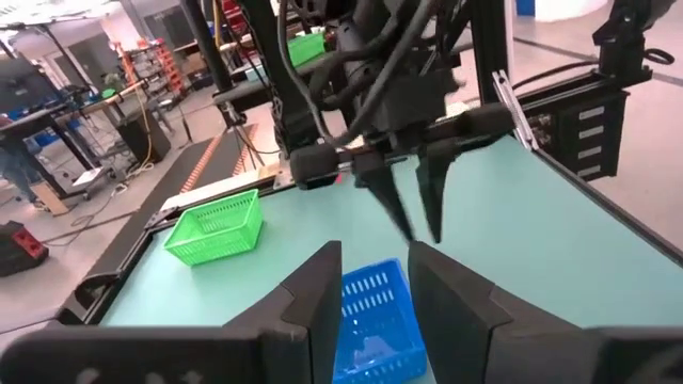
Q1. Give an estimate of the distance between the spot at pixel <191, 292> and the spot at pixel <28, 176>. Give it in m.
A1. 4.067 m

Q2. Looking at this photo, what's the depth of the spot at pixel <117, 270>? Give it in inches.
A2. 24.3 in

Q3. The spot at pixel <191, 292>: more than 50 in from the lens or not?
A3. no

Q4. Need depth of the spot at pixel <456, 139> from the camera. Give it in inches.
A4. 11.3 in

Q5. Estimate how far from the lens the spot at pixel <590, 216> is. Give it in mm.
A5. 410 mm

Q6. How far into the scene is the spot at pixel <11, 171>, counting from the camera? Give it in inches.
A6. 129.9 in

